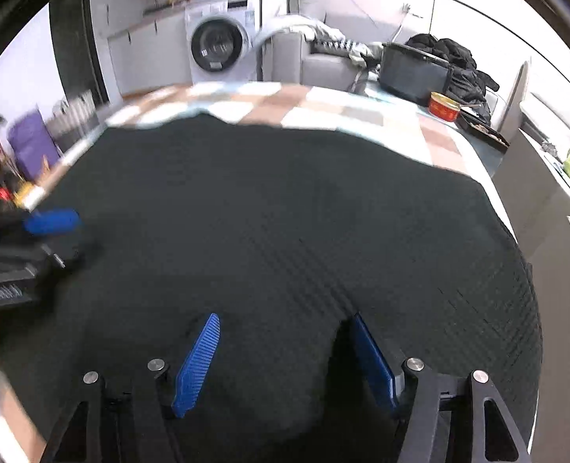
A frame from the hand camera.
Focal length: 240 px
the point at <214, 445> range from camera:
7 cm.
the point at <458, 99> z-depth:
75 cm.
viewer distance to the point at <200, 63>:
154 cm.
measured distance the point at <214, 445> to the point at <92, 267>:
13 cm.
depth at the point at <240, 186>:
18 cm.
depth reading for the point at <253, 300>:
12 cm.
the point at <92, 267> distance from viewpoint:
13 cm.
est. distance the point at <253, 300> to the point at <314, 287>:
3 cm.
